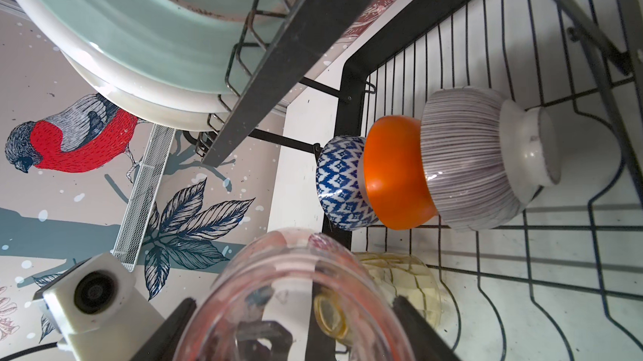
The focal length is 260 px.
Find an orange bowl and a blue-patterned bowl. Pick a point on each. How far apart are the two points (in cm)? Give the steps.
Orange bowl: at (395, 184), depth ≈ 22.2 cm
Blue-patterned bowl: at (347, 210), depth ≈ 28.7 cm
Gap across the image ≈ 4.3 cm
Depth gap = 28.7 - 22.2 = 6.5 cm
Distance = sqrt(gap across the image^2 + depth gap^2) = sqrt(4.3^2 + 6.5^2) = 7.8 cm
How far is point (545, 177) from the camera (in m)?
0.160
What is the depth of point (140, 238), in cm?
63.6
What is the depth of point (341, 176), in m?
0.284
